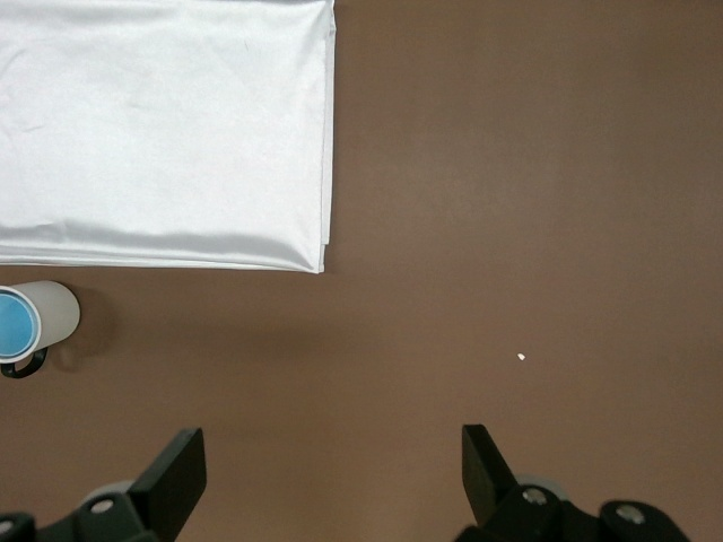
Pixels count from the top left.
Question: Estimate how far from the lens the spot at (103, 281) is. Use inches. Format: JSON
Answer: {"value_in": 23.7}

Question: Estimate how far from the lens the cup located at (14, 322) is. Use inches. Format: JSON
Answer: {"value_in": 20.6}

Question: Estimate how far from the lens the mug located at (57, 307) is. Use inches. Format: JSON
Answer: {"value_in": 22.0}

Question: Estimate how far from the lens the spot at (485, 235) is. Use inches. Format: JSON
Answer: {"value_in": 23.4}

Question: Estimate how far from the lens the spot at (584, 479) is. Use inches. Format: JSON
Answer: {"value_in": 24.9}

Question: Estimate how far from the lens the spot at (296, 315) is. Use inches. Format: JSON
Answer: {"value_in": 23.9}

